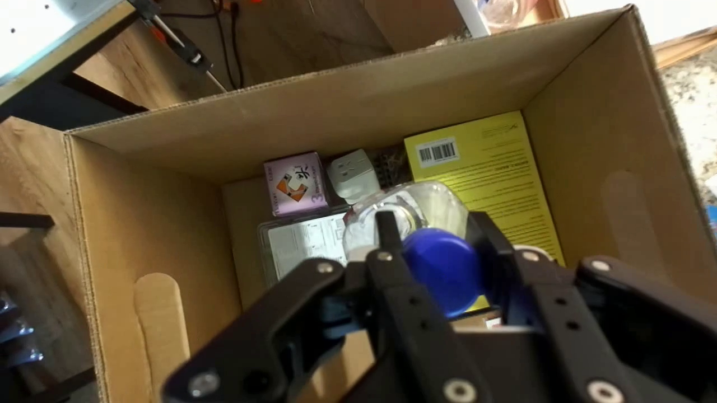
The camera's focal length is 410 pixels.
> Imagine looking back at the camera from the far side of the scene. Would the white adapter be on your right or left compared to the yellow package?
right
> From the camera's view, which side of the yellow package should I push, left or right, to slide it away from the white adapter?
left
